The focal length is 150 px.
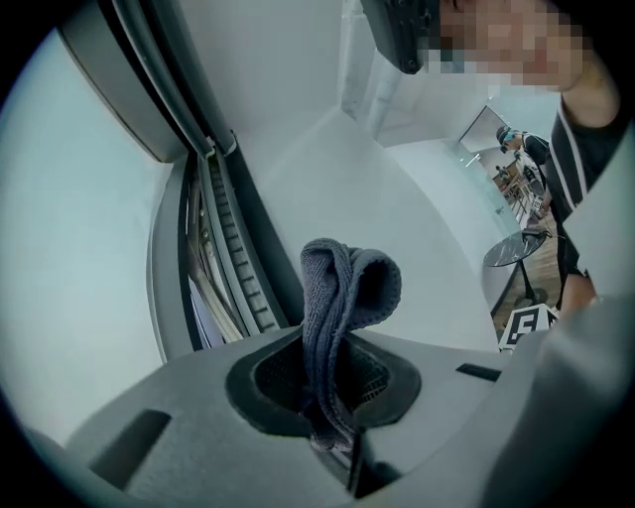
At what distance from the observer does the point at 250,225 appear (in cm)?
17.6

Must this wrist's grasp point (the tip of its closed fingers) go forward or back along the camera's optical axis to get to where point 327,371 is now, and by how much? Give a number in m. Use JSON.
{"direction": "back", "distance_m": 0.035}

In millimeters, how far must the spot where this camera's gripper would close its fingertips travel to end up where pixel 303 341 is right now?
36

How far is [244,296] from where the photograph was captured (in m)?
0.12

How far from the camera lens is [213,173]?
160mm

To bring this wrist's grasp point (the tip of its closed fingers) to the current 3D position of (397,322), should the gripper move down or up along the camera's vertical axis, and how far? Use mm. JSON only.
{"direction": "down", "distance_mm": 36}

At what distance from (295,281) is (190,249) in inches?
5.14

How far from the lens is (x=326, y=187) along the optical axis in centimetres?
21.6

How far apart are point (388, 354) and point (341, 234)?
0.521ft

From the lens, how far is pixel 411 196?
0.22m

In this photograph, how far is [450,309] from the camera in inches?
6.82

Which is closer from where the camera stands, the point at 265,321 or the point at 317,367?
the point at 317,367

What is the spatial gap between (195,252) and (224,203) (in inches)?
2.60

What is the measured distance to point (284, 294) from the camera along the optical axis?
162mm

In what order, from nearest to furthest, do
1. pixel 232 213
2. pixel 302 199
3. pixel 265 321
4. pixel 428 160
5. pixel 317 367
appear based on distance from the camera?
pixel 317 367 < pixel 265 321 < pixel 232 213 < pixel 302 199 < pixel 428 160

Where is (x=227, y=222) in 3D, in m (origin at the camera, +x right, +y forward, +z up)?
(-0.096, 0.144, 0.034)

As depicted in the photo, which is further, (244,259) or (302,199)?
(302,199)

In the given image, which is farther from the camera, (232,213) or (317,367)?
(232,213)

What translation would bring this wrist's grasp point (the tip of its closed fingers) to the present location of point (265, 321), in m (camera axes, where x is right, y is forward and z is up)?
(-0.054, 0.011, -0.006)

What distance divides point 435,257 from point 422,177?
1.94 m

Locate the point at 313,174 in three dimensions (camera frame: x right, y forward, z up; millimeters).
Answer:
(-7, 222, 128)

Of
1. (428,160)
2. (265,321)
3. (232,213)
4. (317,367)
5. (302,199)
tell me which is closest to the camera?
(317,367)

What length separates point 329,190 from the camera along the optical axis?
0.705 feet

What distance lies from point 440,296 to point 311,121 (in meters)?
0.41

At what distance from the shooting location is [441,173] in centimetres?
152.8

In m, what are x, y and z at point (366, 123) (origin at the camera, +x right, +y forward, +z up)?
(0.270, 0.650, 0.724)

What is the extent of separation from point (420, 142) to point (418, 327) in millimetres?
2789
